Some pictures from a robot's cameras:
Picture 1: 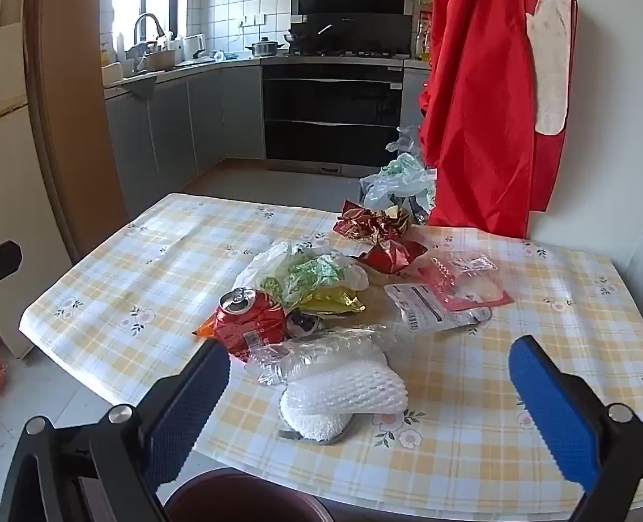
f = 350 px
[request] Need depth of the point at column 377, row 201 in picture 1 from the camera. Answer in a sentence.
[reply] It's roughly 138.9 cm from the lens.
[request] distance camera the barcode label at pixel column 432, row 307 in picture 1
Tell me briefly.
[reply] Depth: 50.8 cm.
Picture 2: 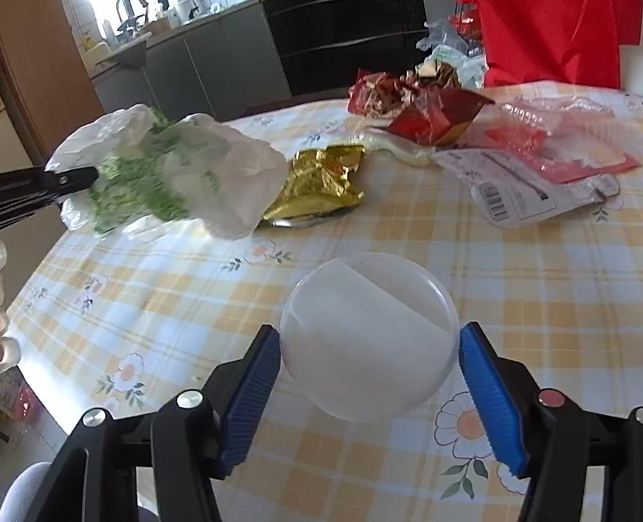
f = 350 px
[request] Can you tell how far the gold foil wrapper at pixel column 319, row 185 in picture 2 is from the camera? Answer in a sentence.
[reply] The camera is 32.3 cm from the gold foil wrapper at pixel column 319, row 185 in picture 2.
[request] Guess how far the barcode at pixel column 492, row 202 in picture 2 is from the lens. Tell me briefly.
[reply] 21.8 cm from the camera.
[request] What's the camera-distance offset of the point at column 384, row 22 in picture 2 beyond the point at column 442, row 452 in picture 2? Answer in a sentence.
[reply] The point at column 384, row 22 in picture 2 is 135.7 cm farther back.
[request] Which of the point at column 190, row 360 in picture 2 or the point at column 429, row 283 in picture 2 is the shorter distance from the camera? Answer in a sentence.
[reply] That would be the point at column 429, row 283 in picture 2.
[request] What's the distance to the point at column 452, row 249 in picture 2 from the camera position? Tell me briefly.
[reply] 24.5 cm, roughly.
